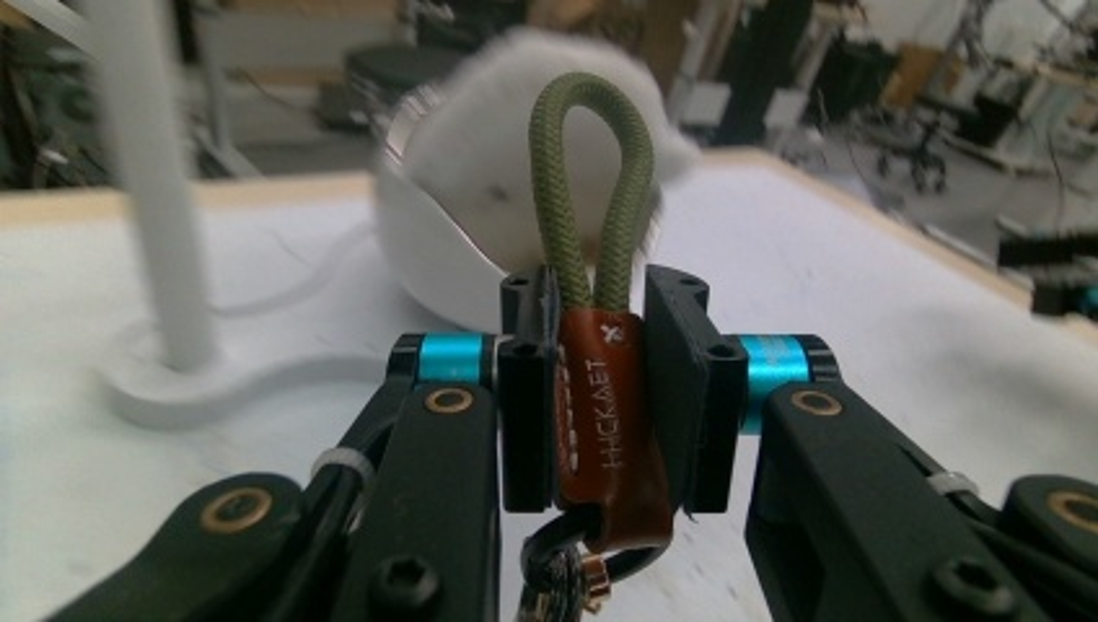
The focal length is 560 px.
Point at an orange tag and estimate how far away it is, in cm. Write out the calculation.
Position in the image: (612, 475)
Opposite edges: (596, 309), (618, 547)
Apparent size = sqrt((618 - 596)^2 + (547 - 309)^2) = 239 px
Real size ≈ 4.0 cm
Distance = focal length * real size / apparent size = 560 * 4.0 / 239 = 9.4 cm
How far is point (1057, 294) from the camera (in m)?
0.370
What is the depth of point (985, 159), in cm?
361.5
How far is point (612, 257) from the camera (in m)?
0.114
